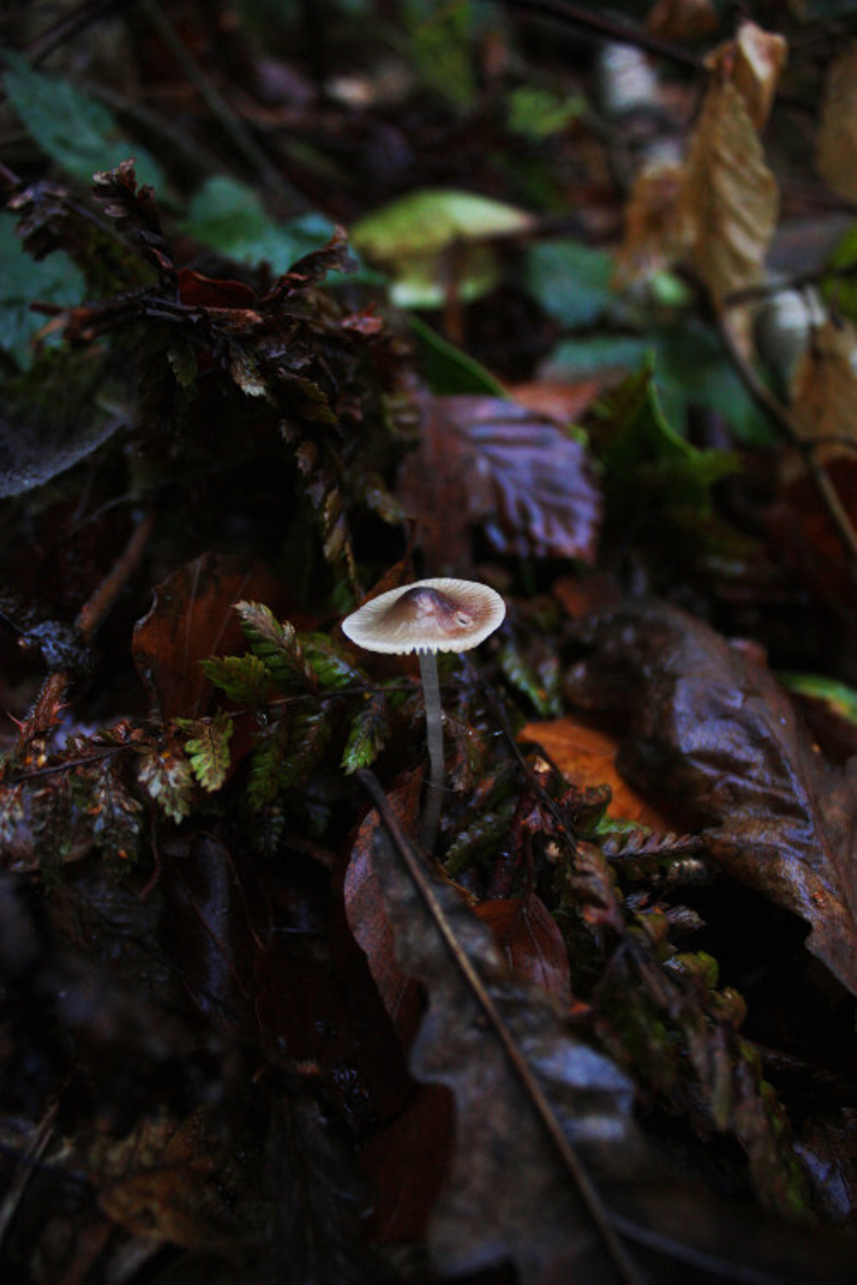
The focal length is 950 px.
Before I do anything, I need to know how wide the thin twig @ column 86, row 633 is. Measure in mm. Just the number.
4
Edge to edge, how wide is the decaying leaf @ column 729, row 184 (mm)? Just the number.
25
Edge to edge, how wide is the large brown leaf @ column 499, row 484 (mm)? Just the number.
41
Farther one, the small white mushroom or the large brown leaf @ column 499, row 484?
large brown leaf
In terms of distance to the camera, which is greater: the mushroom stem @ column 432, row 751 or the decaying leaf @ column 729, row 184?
decaying leaf
